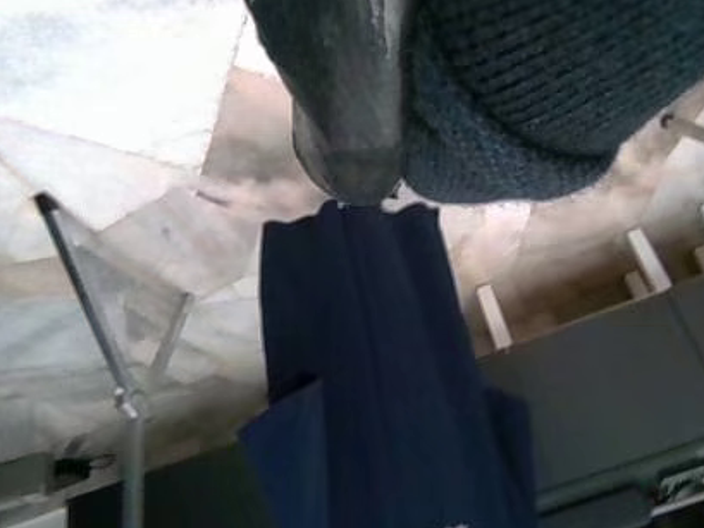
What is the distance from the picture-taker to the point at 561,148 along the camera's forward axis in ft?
0.25

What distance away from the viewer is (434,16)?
0.217ft

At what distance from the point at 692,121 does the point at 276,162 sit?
0.83 metres

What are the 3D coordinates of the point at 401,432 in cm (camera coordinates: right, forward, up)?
(6.6, 88.8, -21.7)

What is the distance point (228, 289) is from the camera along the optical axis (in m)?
1.46

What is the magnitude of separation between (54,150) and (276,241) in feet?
1.16

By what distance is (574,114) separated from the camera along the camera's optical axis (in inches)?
2.78

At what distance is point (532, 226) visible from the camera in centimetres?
152.8

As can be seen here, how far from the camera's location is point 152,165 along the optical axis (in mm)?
1105

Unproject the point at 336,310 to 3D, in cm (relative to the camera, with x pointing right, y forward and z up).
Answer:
(-2.0, 95.5, -6.4)

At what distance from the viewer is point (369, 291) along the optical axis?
997 mm

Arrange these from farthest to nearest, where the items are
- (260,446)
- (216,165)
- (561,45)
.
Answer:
(216,165), (260,446), (561,45)

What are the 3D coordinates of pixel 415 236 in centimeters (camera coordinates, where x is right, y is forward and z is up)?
(10.6, 112.4, 4.5)

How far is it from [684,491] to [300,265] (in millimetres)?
1061

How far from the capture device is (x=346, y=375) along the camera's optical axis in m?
0.90

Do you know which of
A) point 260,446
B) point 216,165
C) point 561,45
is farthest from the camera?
point 216,165

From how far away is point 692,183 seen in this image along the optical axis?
1.52 m

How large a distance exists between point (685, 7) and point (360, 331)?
89.3cm

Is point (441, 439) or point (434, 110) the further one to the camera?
point (441, 439)

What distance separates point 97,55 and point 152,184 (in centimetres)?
26.7

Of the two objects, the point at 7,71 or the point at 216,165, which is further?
the point at 216,165

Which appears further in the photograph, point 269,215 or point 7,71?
point 269,215
